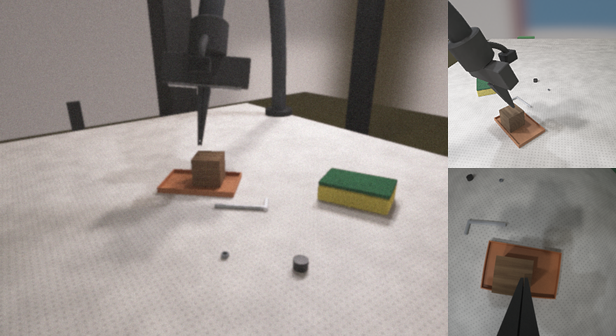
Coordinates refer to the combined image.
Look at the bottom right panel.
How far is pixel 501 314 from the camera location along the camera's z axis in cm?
18.0

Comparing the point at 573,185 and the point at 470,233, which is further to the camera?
the point at 573,185

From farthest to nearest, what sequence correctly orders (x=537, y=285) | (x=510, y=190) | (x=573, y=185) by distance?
1. (x=573, y=185)
2. (x=510, y=190)
3. (x=537, y=285)

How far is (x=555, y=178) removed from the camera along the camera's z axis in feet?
0.833

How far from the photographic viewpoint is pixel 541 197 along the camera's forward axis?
23.4cm

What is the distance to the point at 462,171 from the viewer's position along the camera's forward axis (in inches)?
8.74

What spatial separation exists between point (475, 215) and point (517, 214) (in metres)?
0.094

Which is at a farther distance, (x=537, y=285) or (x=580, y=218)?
(x=580, y=218)

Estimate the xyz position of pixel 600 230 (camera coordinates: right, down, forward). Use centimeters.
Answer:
(18.1, -5.7, 24.4)

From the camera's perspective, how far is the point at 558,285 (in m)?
0.205

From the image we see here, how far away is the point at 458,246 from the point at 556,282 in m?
0.211

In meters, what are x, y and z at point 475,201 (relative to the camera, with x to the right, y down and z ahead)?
(-0.132, -0.119, 0.210)

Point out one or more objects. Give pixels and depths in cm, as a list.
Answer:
- cap [469,177]: 20.7 cm
- tray [540,270]: 20.2 cm
- hex key [483,223]: 19.9 cm
- nut [501,179]: 22.7 cm
- block [510,274]: 14.3 cm

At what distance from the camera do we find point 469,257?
190 mm

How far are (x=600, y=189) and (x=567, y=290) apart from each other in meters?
0.347

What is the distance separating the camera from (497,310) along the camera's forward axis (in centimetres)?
18.0

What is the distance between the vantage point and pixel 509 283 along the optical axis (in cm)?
14.0

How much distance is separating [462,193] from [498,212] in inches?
4.92
